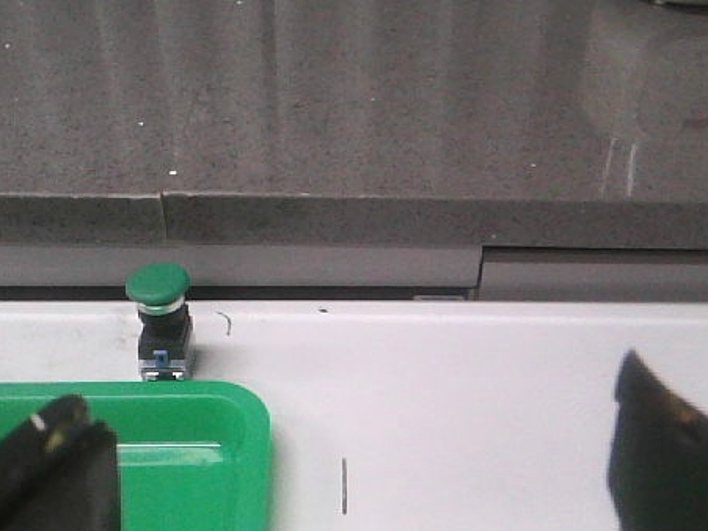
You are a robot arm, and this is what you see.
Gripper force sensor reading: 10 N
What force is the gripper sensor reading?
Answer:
The gripper force sensor reads 10 N.
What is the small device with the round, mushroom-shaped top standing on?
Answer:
The white surface
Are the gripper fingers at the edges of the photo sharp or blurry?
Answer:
Blurry
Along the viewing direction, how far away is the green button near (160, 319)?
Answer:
473 mm
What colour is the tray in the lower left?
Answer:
Green
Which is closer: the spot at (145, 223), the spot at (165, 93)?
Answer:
The spot at (145, 223)
